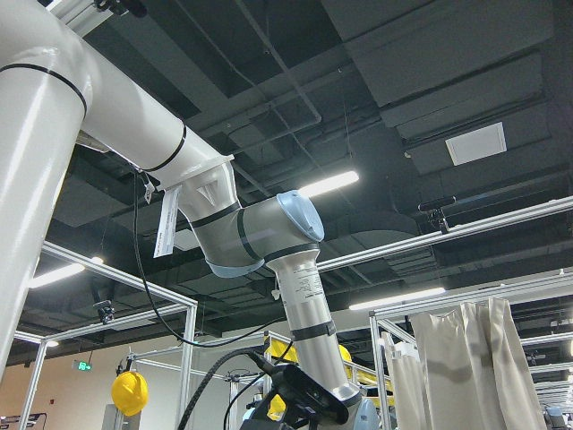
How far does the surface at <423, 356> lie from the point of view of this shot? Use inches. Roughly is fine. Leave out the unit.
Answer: 73
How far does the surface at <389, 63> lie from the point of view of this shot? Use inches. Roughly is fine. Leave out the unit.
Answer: 117
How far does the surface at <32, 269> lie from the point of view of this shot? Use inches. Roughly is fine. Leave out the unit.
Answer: 19
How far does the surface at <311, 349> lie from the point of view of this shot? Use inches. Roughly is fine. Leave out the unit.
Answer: 30
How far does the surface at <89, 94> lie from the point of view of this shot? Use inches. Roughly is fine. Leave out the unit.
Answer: 24
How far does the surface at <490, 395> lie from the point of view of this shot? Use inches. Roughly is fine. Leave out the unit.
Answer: 64
